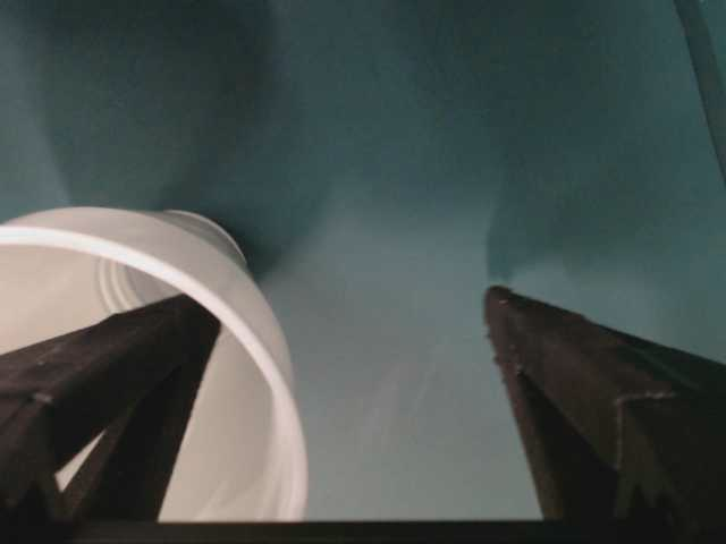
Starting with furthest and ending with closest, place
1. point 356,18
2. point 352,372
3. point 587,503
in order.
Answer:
point 352,372
point 356,18
point 587,503

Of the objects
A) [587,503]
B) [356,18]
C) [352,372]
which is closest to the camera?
[587,503]

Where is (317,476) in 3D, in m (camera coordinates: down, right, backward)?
(0.049, -0.017, -0.204)

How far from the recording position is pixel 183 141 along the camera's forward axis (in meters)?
0.172

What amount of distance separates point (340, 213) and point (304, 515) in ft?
0.301

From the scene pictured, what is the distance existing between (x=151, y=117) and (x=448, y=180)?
2.89 inches

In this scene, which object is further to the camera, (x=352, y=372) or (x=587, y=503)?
(x=352, y=372)

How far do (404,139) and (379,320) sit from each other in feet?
0.155

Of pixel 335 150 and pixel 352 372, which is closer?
pixel 335 150

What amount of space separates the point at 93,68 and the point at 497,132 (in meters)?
0.097

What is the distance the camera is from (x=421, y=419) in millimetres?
198

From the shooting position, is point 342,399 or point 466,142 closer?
point 466,142

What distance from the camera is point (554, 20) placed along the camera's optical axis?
0.162m

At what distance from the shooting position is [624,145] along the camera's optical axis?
17.2cm

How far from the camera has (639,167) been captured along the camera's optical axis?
0.569 feet

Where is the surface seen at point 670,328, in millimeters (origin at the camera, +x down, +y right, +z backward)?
(6, 78, -187)

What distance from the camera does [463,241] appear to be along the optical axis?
0.180m

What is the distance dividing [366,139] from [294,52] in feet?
0.086

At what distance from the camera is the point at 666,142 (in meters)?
0.171

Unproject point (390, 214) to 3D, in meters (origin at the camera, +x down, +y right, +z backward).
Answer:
(-0.023, 0.003, -0.178)

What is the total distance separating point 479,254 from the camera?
0.181m

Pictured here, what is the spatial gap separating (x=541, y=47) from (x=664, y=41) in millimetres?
29

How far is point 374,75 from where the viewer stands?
16.7cm
